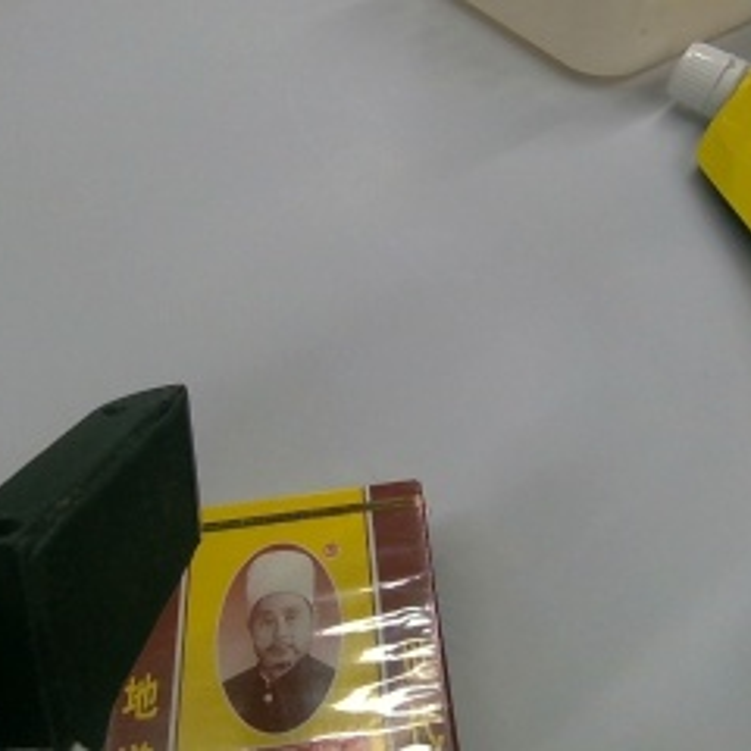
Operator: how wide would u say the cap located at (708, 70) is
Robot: Roughly 2.0 centimetres.
